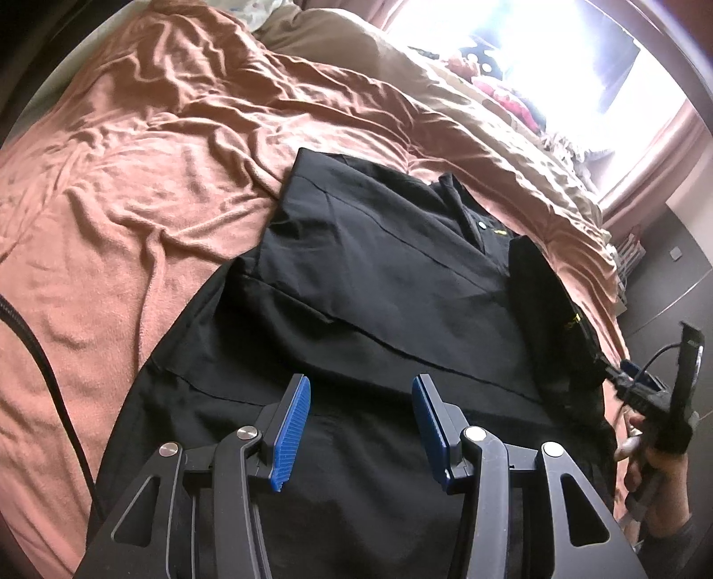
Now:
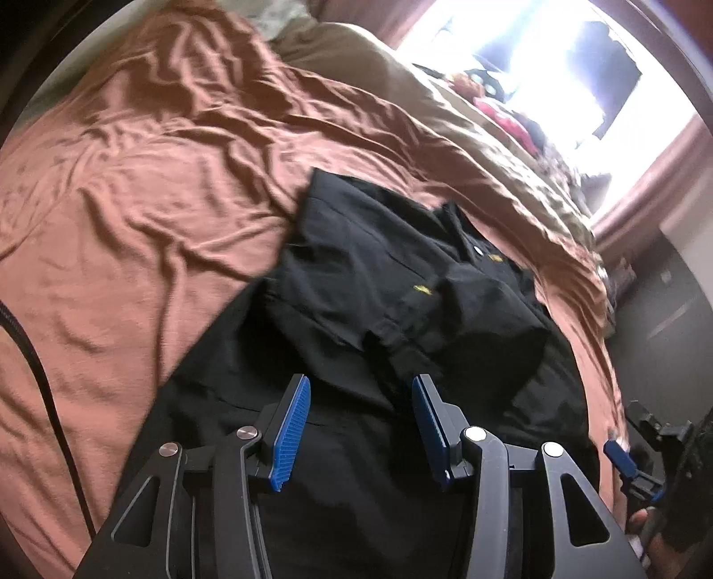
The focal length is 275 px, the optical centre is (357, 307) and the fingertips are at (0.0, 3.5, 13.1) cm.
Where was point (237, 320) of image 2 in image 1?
[211, 304]
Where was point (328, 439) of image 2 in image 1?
[314, 429]
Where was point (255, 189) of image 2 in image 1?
[240, 173]
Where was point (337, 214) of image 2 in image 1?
[323, 191]
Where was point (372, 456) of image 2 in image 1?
[364, 446]
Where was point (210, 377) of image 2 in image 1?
[181, 365]
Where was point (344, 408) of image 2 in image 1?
[332, 394]
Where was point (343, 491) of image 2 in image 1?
[334, 485]
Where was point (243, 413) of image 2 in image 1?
[222, 404]
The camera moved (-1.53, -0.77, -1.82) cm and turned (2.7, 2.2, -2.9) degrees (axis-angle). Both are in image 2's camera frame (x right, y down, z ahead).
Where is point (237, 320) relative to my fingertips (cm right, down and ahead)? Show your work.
Match in image 1: (211, 304)
Lens distortion: too large to triangulate
Depth ~ 16.3 cm
Right of the camera ~ -7.6 cm
Down from the camera ~ 0.8 cm
Offset = (right, down, depth) - fingertips = (-7.6, 0.8, 16.3) - (0.0, 3.5, 13.1) = (-7.6, -2.7, 3.2) cm
If I closed now, would that point be between the fingertips? no
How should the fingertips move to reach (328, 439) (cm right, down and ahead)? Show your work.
Match in image 1: (314, 429)
Lens distortion: small
With the camera's turn undone = (314, 429) rotated by (-2.7, -2.2, 2.9) degrees = (295, 443)
Shift in x = 295 - 328 = -33 px
Pixels from centre = 295 - 357 = -62 px
Depth = (focal length * move right - pixels from centre * move ahead) / shift = (275 * (-1.53) - (-62) * (-1.82)) / (-33) = (-420.75 - 112.84) / (-33) = -533.59 / (-33) = 16.2 cm
Right of the camera ~ -1.8 cm
Down from the camera ~ 8.5 cm
Offset = (right, down, depth) - fingertips = (-1.8, 8.5, 16.2) - (0.0, 3.5, 13.1) = (-1.8, 5.0, 3.1) cm
If I closed now, would that point be between the fingertips? no
